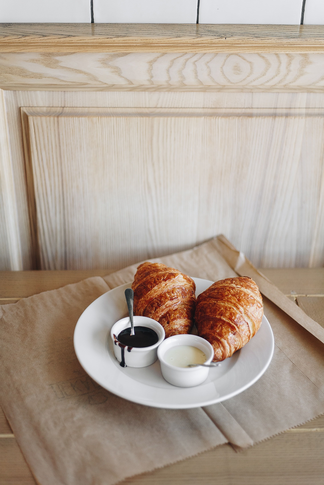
Query: Depth of the croissant at (229, 315) from the viewer? A rough figure will do.
Result: 69cm
Query: Depth of the white ceramic plate at (151, 375) from the viewer? A rough figure will do.
Result: 67cm
Query: please estimate depth for the metal teaspoon at (130, 306)
A rough figure will do.
Result: 73cm
Query: Find the distance between the ramekin with cream at (183, 359) and the camera. A rough figure will do.
Result: 66cm
Query: the spot at (254, 313) or the spot at (128, 155) nearer to camera
Result: The spot at (254, 313)
Query: Checking: how far is the spot at (13, 403) from my camera right now? A rough figure will do.
Result: 65cm
Query: Can you tell how far the spot at (244, 115) is from the camera? A rough figure will do.
Result: 89cm
Query: Any idea how far the metal teaspoon at (130, 306) is from the white ceramic plate at (151, 375)? A rough figure will do.
Result: 11cm
